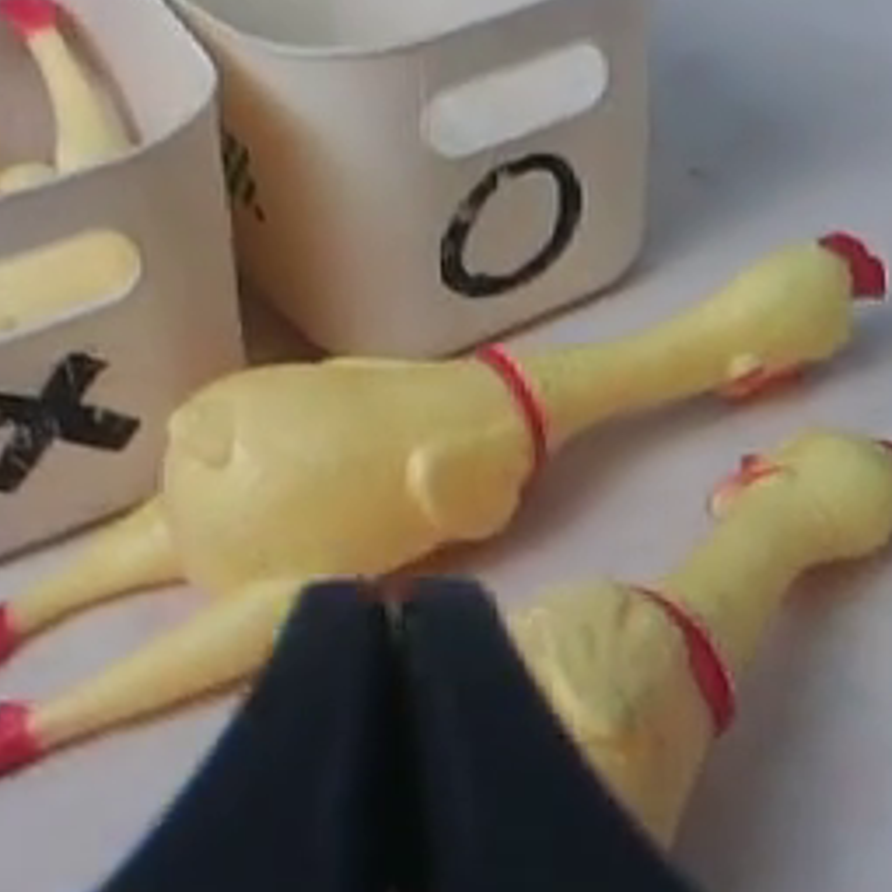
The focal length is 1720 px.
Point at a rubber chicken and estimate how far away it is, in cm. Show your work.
Pixel: (351, 463)
Edge pixels: (309, 366), (416, 558)
Span in the image = √((416 − 309)² + (558 − 366)²) = 220 px
Physical span ≈ 7.0 cm
Depth = focal length × physical span / span in the image = 1720 × 7.0 / 220 = 54.7 cm
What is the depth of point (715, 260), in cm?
72.4
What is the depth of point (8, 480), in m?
0.582
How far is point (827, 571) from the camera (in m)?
0.558
